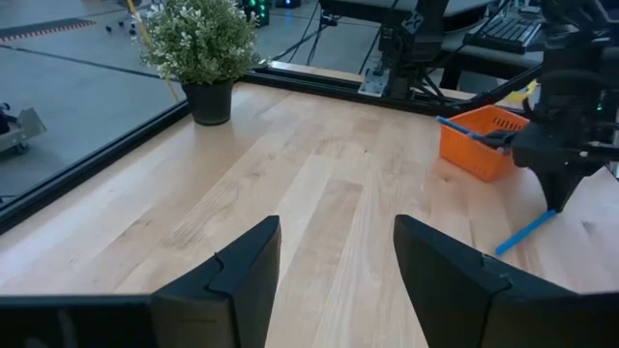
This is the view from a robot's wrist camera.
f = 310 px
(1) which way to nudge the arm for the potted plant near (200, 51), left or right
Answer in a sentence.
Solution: The potted plant near (200, 51) lies to the gripper's left.
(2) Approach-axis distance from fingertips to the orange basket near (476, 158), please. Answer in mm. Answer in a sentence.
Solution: To be level with the orange basket near (476, 158), the gripper must still advance 345 millimetres.
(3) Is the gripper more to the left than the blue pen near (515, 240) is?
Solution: Yes
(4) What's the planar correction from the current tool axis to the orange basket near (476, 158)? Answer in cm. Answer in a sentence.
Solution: Aligning the claw with the orange basket near (476, 158) in gripper coordinates takes 23.0 centimetres to the right and 7.5 centimetres down.
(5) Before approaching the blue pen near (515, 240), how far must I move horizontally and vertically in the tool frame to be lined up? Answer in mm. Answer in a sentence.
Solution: To line the gripper up with the blue pen near (515, 240) in its own frame, it should move 228 millimetres to the right and 139 millimetres down.
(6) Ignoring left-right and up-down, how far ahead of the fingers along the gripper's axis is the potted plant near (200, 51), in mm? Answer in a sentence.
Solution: Along the tool axis, the potted plant near (200, 51) sits beyond the tool tip by 370 millimetres.
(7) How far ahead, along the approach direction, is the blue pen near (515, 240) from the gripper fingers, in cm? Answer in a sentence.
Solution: Along the gripper's pointing direction, the blue pen near (515, 240) lies ahead of the fingertips by 22.2 centimetres.
